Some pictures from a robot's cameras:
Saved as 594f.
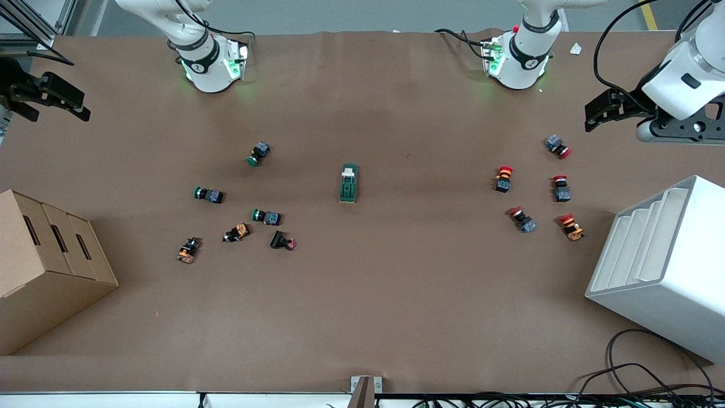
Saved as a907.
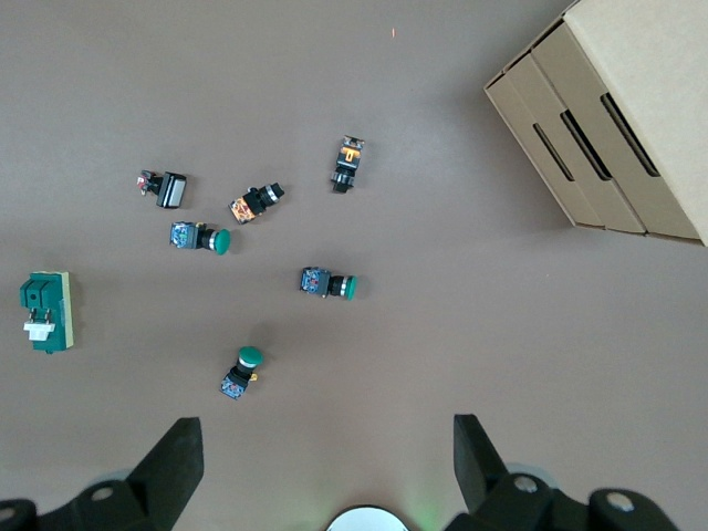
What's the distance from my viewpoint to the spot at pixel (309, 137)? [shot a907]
Roughly 0.617 metres.

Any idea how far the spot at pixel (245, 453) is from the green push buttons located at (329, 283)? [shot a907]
Roughly 0.326 metres.

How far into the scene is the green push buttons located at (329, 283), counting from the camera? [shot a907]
Roughly 0.627 metres.

